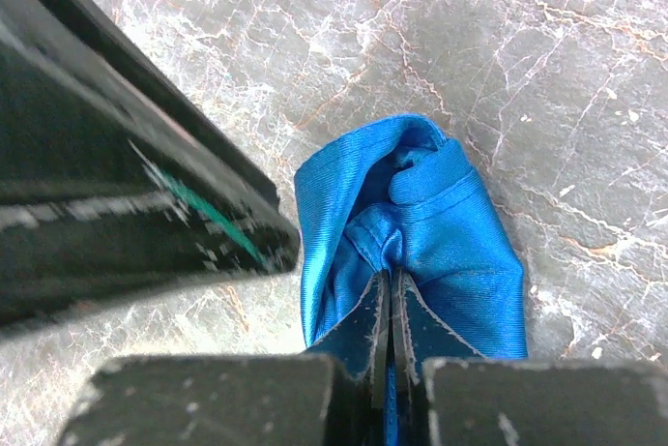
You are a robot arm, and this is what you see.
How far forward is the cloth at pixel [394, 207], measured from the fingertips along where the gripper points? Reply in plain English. The forward offset of the cloth at pixel [394, 207] from the gripper's fingertips along the approach axis is 0.013 metres.
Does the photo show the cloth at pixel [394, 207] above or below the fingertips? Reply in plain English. In the photo, the cloth at pixel [394, 207] is above the fingertips.
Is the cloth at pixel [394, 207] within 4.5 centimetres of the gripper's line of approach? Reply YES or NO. YES.
